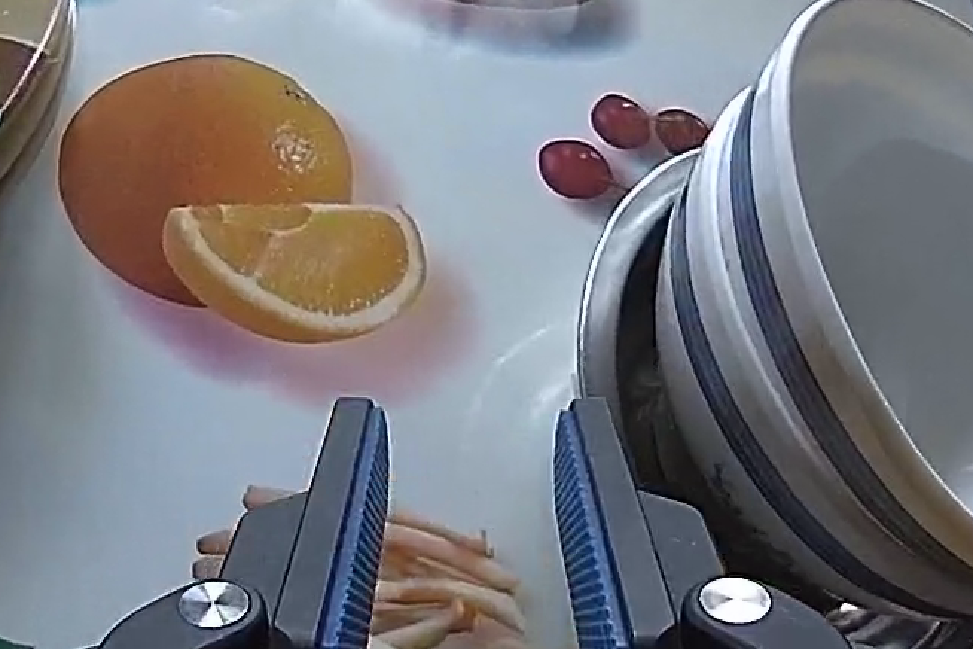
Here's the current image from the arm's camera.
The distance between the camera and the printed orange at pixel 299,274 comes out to 7.3 in.
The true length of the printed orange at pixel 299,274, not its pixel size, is 2.1 in.
